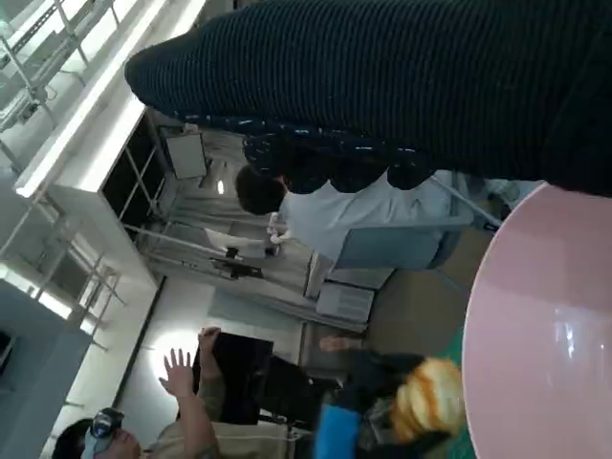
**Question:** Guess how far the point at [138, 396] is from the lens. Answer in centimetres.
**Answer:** Its depth is about 378.6 centimetres.

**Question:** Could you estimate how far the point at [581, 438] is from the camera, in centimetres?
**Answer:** It's 24.0 centimetres away.

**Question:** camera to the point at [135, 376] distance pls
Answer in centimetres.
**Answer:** Approximately 386.2 centimetres.

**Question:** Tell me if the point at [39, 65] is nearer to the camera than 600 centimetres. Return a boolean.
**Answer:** True

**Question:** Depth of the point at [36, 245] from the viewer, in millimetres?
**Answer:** About 2814 millimetres.

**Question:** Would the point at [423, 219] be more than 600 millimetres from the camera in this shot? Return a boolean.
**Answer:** True

